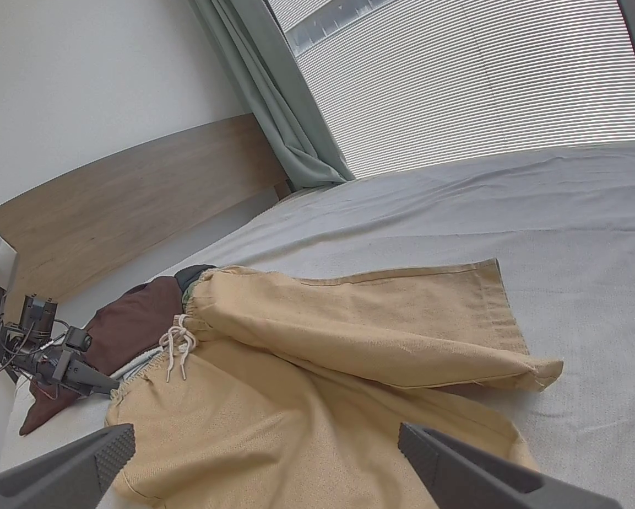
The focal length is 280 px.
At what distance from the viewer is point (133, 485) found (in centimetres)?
14.9

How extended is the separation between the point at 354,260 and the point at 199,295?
0.259 m

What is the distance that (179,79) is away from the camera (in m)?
1.127

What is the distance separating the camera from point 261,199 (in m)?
1.410

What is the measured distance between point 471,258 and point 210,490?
1.288 feet

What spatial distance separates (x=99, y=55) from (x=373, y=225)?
128.2cm

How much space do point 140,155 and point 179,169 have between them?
167mm

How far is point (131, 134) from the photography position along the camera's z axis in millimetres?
950

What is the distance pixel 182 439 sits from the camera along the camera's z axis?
0.737 ft

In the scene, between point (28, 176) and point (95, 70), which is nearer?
point (28, 176)

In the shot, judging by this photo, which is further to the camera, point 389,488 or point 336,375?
point 336,375

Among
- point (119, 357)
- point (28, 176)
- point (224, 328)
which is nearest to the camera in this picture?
point (224, 328)

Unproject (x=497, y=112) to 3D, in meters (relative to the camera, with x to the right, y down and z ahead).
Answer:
(0.672, -0.522, 0.931)

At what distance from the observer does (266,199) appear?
1.446 metres

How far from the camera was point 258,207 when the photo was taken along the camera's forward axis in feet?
4.576

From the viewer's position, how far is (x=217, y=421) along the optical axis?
24.0 centimetres

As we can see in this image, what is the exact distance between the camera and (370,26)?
99.0 centimetres

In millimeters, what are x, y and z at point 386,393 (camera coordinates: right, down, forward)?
(56, 105, 206)

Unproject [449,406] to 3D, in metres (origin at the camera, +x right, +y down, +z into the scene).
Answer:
(0.094, 0.100, 0.174)

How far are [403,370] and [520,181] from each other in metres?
0.621

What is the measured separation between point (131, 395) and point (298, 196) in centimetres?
110.5

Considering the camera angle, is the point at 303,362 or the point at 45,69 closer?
the point at 303,362

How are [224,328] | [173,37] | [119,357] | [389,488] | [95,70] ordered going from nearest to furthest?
[389,488], [224,328], [119,357], [95,70], [173,37]
